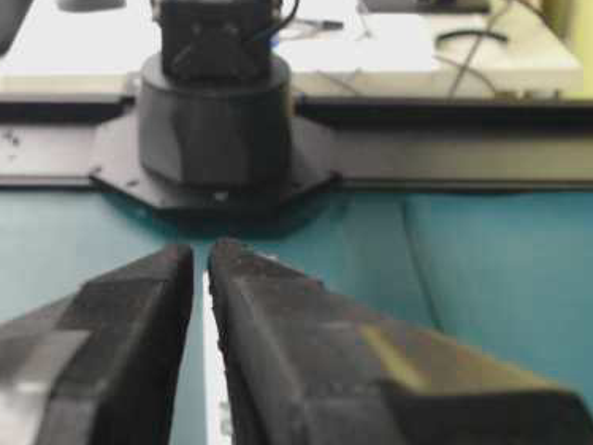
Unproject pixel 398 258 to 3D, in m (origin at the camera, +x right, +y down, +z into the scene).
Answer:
(0.063, 0.023, 0.648)

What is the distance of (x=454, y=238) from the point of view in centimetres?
67.4

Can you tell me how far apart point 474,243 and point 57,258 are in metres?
0.27

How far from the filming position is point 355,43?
3.553 ft

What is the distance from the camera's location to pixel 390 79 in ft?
3.35

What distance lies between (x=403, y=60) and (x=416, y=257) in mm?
436

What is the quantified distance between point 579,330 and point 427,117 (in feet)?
0.93

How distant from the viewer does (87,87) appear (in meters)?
1.01

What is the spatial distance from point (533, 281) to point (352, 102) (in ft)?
0.83

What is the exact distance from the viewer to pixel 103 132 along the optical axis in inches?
29.02

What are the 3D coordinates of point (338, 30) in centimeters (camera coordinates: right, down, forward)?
(4.5, -20.6, 111.7)

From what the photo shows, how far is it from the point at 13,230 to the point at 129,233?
76mm

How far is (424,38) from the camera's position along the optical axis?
1105mm

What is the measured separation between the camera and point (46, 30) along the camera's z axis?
3.601 feet

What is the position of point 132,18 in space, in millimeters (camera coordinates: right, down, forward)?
(-183, -228, 1143)

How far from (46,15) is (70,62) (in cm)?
15.5

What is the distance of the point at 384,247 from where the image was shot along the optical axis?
65.9 cm

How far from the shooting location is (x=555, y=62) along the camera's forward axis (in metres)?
1.05

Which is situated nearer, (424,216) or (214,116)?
(214,116)
